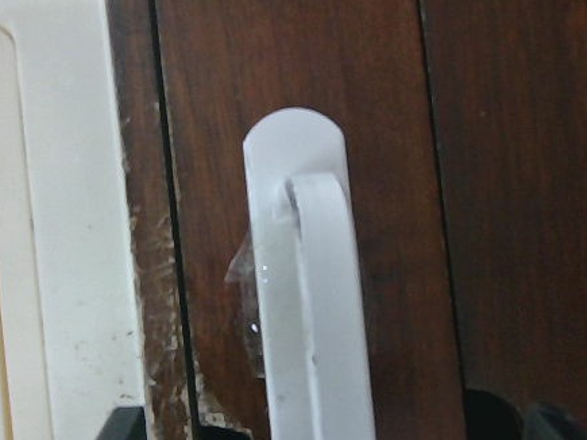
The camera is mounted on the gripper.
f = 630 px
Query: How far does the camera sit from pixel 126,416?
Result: Estimated at 13.2 cm.
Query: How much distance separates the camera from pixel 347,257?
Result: It's 15.1 cm away.
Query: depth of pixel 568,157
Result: Pixel 568,157 sits about 19.8 cm away.
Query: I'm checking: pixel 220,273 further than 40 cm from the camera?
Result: no
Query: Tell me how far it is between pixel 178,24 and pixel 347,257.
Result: The distance is about 8.9 cm.
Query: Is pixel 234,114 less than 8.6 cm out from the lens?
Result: no
